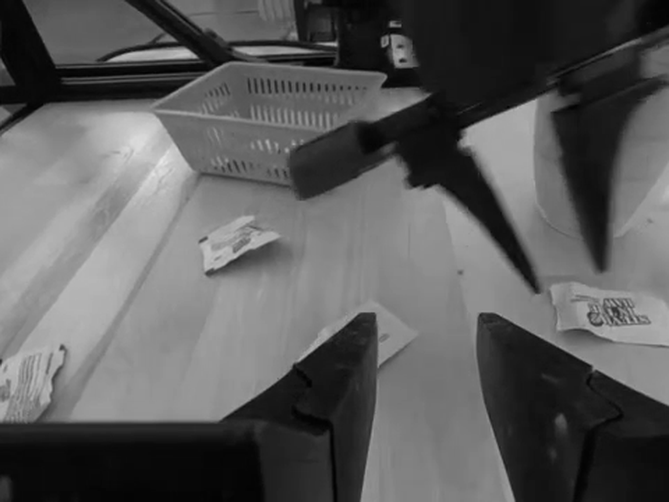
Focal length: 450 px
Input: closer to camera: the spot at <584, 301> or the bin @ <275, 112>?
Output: the spot at <584, 301>
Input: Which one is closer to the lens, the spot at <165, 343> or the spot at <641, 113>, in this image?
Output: the spot at <641, 113>
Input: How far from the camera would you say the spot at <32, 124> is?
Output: 490 mm
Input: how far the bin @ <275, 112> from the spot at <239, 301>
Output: 232 mm
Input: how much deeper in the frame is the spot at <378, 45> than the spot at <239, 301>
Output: 213 mm
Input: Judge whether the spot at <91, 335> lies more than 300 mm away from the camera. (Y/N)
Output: N
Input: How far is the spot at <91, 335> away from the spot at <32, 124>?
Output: 344 mm
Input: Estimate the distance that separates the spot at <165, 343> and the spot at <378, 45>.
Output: 374 mm
